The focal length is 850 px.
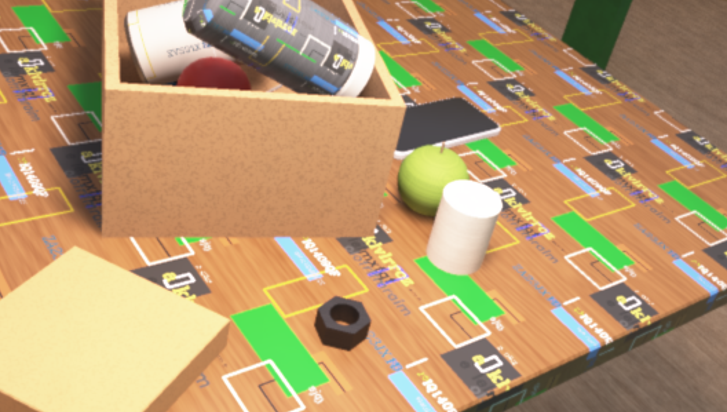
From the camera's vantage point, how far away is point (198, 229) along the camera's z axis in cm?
62.9

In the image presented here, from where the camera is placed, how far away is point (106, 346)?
1.649 ft

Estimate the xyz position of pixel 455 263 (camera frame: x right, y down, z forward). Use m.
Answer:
(0.070, 0.044, 0.648)

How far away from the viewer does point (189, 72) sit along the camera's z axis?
0.704 m

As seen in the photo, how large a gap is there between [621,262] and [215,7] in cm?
39.0

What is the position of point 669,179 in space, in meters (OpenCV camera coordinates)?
(0.312, -0.027, 0.843)

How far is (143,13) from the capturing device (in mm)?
740

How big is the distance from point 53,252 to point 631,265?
453 mm

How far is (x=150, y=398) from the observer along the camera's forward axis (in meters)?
0.478

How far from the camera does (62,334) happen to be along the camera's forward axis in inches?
19.85

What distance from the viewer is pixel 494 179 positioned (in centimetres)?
77.8

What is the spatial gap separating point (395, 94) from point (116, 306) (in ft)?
0.787

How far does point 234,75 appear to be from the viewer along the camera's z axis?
0.706m

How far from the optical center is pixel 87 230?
2.026ft

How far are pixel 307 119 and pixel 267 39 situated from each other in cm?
6.3

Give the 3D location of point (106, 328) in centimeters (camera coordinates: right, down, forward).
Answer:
(-15.0, 7.2, 51.4)

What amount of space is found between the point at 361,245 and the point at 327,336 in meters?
0.115
